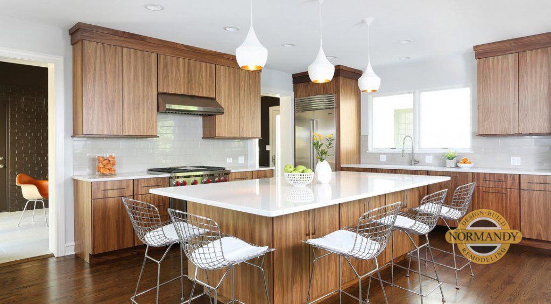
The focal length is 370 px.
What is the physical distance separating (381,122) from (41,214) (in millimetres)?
5831

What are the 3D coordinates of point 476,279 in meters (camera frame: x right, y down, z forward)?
(1.75, 1.11, 3.24)

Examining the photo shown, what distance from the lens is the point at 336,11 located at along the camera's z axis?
358 centimetres

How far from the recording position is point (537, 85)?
4.38 meters

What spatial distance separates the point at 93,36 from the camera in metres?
3.90

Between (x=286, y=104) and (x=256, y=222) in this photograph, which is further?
(x=286, y=104)

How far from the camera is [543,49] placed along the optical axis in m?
4.32

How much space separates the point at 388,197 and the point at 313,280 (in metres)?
1.18

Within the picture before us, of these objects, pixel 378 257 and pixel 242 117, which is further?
pixel 242 117

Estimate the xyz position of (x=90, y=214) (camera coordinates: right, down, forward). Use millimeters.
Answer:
(-1812, 615, 3654)

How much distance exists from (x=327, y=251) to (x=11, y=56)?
11.6 ft

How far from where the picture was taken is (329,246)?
7.41 ft

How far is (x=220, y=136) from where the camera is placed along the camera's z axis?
5156mm

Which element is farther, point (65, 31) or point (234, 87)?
point (234, 87)

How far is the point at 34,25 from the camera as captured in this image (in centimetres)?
382

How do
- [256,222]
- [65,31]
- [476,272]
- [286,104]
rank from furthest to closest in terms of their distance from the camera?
[286,104] → [65,31] → [476,272] → [256,222]

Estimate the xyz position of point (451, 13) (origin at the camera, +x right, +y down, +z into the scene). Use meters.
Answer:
(1.72, -1.35, 3.65)

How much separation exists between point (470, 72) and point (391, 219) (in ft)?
12.2

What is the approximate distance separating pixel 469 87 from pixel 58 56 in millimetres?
5160

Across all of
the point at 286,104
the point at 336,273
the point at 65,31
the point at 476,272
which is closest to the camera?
the point at 336,273

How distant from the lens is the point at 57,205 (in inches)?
154

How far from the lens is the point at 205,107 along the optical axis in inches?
188

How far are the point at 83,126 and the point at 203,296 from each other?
7.22 ft
